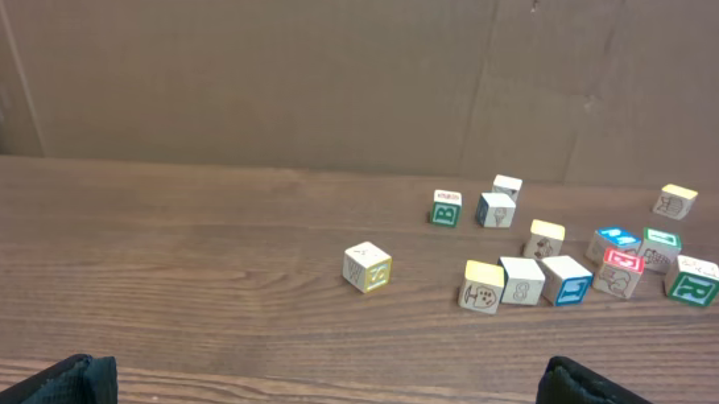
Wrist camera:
Before I pick it up, is the cream cube at (524, 273) wider than 5 cm? No.
What does the wooden cube at (480, 293) measure across in centimeters? About 3.0 cm, judging by the image.
